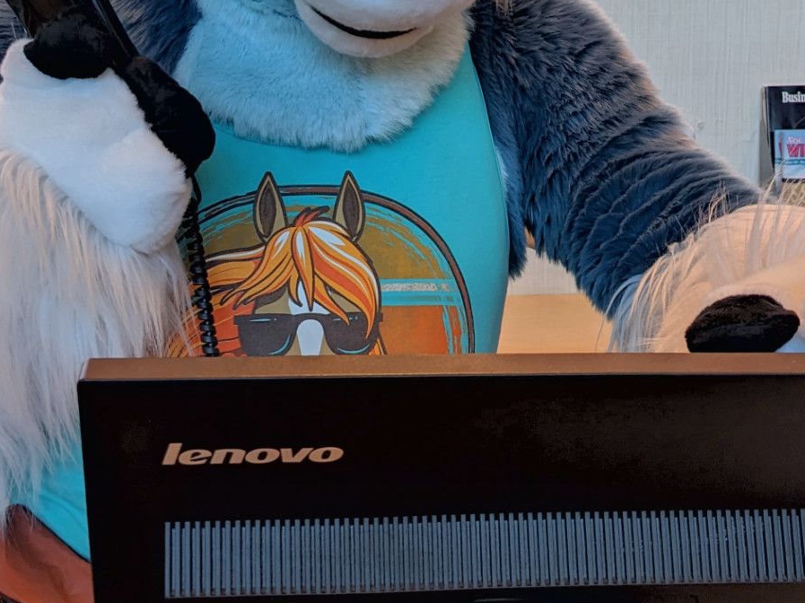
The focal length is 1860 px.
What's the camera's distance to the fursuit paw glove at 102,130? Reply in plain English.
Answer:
I'd estimate 1036 millimeters.
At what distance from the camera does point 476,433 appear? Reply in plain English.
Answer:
764 millimeters from the camera.
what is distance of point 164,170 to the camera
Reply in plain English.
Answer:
1033 millimeters, roughly.
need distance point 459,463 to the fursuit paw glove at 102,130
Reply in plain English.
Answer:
Close to 358 millimeters.
